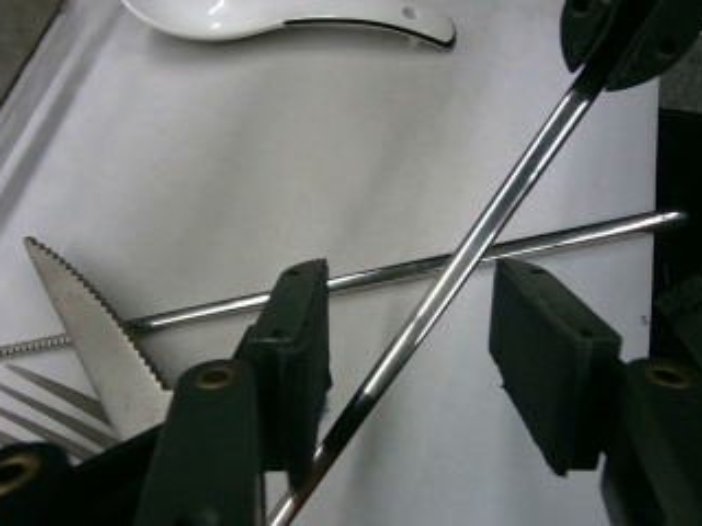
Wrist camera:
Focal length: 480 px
<question>Between the point at column 62, row 60 and the point at column 593, row 272, which is nearer the lens? Answer in a sentence.</question>
<answer>The point at column 593, row 272 is closer to the camera.</answer>
<question>What depth would a depth sensor at the camera report for the point at column 80, row 119? Round it. Tell me briefly.</question>
<answer>Approximately 19 centimetres.</answer>
<question>Tell me the distance from the viewpoint to the point at column 624, row 224. Round it. Answer in a sentence.</question>
<answer>It's 16 centimetres away.</answer>
<question>What is the Euclidean distance between the point at column 360, row 248 and the point at column 378, row 270? Round it. Tell me briefly.</question>
<answer>Looks like 1 centimetre.</answer>
<question>What's the camera's distance to the point at column 415, row 356? Round it. Tell me briefly.</question>
<answer>Somewhere near 15 centimetres.</answer>
